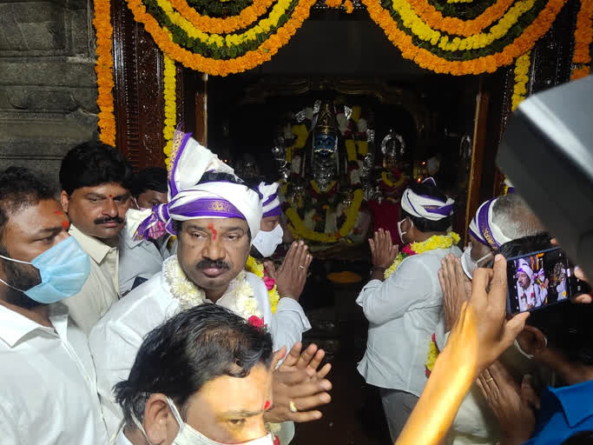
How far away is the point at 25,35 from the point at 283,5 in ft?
7.60

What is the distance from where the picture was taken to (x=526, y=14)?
3.58 metres

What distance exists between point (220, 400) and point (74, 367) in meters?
0.87

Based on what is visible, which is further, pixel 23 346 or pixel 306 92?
pixel 306 92

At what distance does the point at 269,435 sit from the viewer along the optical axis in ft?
4.03

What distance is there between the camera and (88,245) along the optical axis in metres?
2.67

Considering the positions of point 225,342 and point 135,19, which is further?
point 135,19

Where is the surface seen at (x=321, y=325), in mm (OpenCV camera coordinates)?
(329, 1338, 5659)

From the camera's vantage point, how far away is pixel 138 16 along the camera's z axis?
3.79 metres

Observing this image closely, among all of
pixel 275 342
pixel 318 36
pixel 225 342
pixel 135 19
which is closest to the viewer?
pixel 225 342

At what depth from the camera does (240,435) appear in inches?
45.8

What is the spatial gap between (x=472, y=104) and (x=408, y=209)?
2.06 metres

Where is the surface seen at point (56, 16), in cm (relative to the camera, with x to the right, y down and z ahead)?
(-212, -181, 384)

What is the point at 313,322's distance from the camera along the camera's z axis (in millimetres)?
5714

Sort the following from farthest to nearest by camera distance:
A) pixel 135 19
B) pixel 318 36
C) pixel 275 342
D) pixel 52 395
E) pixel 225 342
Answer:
1. pixel 318 36
2. pixel 135 19
3. pixel 275 342
4. pixel 52 395
5. pixel 225 342

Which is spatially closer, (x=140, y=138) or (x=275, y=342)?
(x=275, y=342)

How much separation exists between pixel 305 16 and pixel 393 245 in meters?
2.11

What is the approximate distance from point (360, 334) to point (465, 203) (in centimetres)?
215

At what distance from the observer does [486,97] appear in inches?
172

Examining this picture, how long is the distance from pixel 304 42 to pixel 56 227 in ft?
19.5

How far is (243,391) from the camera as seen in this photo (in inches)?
46.6

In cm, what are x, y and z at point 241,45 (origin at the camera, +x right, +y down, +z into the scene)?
(-47, -152, 374)

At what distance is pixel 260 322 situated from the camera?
2.07 meters
